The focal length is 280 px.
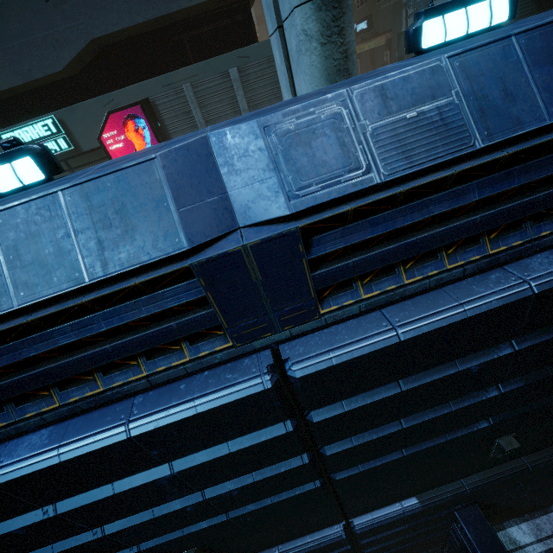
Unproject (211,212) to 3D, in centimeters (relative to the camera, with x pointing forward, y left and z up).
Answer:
(262, 62, 60)

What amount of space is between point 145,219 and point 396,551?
11.0 meters

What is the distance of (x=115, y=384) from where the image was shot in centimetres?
301

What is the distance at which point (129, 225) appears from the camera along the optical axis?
248cm

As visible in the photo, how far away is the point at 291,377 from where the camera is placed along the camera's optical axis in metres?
2.94

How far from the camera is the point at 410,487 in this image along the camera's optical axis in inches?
234

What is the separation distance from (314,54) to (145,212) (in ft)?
10.6

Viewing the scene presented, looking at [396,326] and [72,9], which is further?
[72,9]

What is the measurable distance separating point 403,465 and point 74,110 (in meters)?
14.8

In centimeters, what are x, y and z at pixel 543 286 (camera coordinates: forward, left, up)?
(292, -282, -10)

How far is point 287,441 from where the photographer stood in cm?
352

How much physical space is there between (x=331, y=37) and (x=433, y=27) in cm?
120

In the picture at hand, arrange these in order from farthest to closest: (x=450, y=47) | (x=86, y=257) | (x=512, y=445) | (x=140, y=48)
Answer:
1. (x=140, y=48)
2. (x=512, y=445)
3. (x=450, y=47)
4. (x=86, y=257)

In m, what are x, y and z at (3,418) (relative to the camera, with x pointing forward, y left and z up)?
(3.00, 2.97, -1.54)

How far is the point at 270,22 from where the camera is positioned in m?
4.78

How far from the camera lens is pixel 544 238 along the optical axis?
315 cm

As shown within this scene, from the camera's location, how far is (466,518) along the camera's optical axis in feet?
21.6

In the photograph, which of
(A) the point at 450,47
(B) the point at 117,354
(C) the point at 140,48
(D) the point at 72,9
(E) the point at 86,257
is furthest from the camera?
(C) the point at 140,48

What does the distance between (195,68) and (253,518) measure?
13.6 m

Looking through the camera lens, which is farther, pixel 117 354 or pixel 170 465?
pixel 170 465

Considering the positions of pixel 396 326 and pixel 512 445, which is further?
pixel 512 445

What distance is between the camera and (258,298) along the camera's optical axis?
9.14 feet

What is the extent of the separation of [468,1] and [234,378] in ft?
16.6
